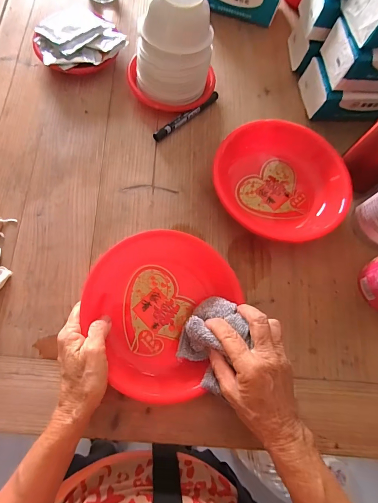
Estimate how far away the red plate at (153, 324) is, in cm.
37.0
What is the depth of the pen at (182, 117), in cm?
50.0
